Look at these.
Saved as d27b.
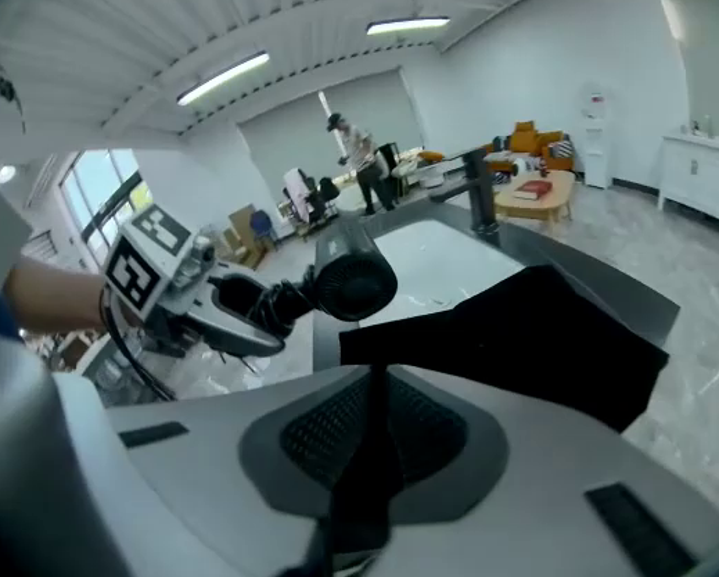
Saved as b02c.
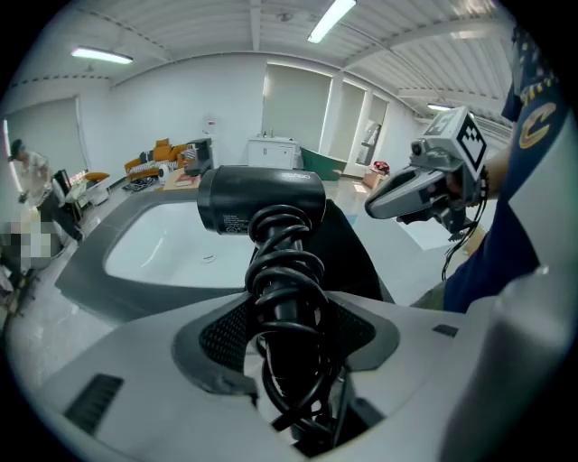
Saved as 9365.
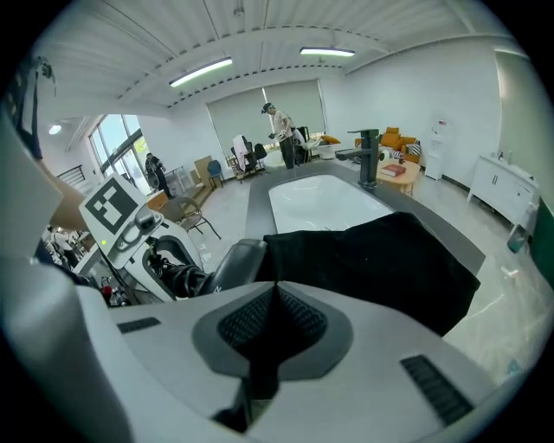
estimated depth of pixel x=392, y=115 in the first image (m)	3.43
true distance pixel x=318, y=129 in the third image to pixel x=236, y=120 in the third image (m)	2.67
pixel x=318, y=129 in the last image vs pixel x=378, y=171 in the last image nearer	pixel x=378, y=171 in the last image
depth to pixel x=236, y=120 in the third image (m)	3.34
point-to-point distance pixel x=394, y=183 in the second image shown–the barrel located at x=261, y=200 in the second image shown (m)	0.20
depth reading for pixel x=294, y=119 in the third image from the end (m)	3.23
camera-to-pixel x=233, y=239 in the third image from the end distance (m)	4.07
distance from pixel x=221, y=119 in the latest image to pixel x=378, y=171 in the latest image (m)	4.28
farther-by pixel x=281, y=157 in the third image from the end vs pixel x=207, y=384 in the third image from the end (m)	1.80
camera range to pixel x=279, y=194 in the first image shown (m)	3.90
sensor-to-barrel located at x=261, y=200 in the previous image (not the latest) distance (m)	0.12
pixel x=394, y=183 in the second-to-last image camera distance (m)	0.17
